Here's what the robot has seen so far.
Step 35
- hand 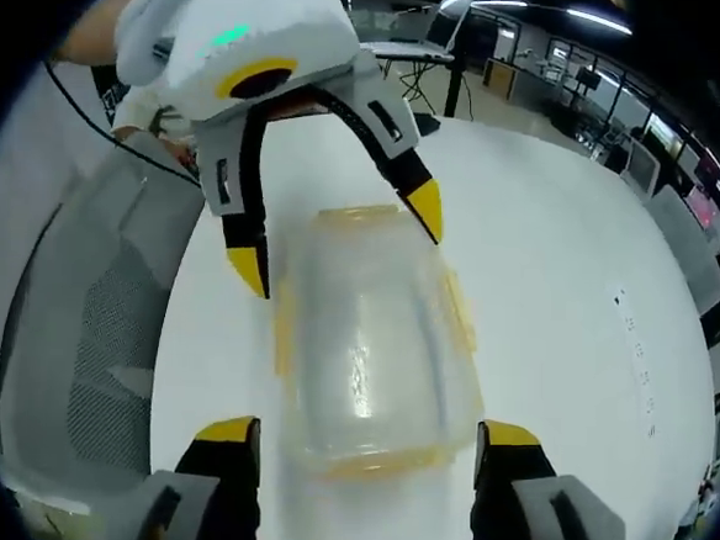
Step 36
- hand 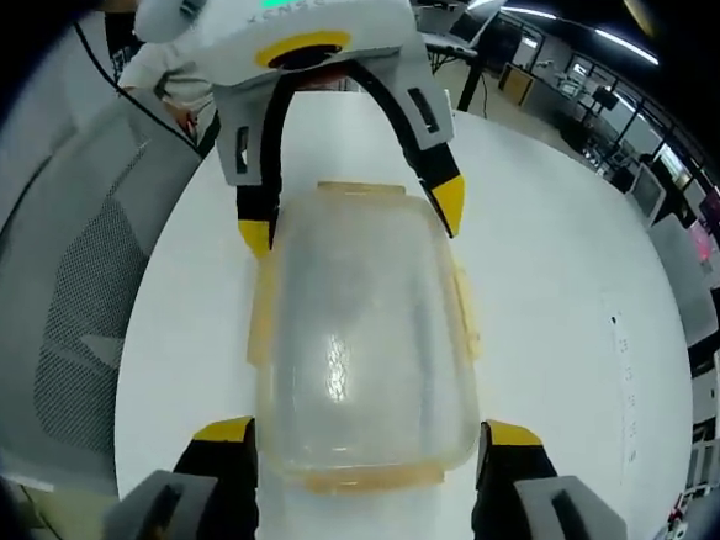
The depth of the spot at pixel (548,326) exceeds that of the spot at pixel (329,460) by 9.0 centimetres.
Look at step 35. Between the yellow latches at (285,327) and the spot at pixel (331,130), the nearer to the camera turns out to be the yellow latches at (285,327).
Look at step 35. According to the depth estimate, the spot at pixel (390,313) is 22.8 centimetres from the camera.
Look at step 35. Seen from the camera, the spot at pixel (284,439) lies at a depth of 16.5 centimetres.
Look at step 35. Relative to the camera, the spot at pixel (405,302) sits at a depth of 23.4 centimetres.
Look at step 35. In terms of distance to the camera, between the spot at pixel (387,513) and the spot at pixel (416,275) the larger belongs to the spot at pixel (416,275).
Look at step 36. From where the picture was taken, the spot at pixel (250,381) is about 16.7 centimetres away.
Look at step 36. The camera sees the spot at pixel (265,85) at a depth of 10.0 centimetres.
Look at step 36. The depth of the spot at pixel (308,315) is 17.9 centimetres.
